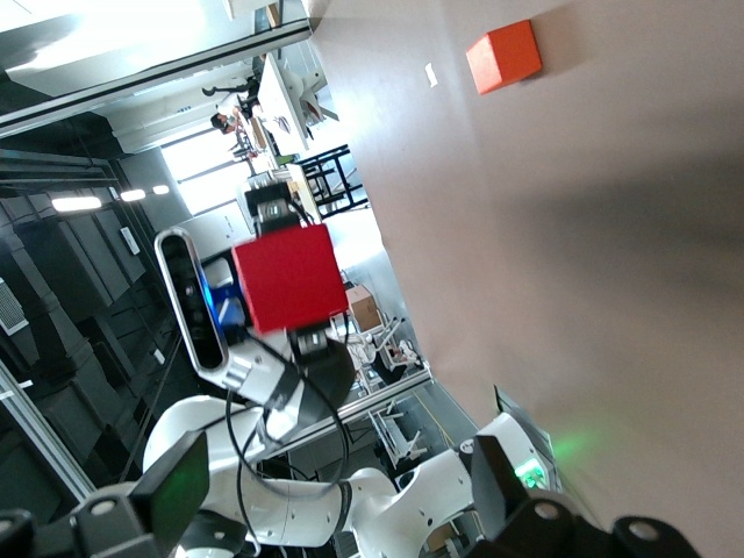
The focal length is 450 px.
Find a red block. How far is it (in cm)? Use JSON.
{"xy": [505, 55], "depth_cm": 43.4}
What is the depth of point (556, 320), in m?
0.614
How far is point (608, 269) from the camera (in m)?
0.471
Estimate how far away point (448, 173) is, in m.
0.748
